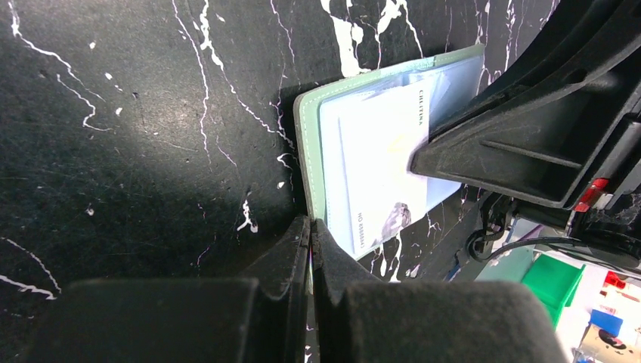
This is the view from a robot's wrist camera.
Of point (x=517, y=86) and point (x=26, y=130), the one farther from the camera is point (x=517, y=86).
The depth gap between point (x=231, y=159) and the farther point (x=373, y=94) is 0.030 m.
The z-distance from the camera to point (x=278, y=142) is 0.130 m.
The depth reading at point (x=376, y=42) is 0.152 m.
